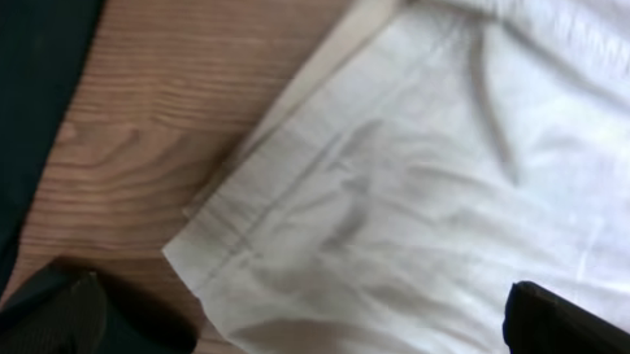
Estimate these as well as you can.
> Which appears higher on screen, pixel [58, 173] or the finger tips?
Pixel [58, 173].
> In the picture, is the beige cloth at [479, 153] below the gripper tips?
No.
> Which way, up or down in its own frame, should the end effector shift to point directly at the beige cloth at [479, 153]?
Down.
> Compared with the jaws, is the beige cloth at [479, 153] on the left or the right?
Right.
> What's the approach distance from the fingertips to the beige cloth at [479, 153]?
138 mm.
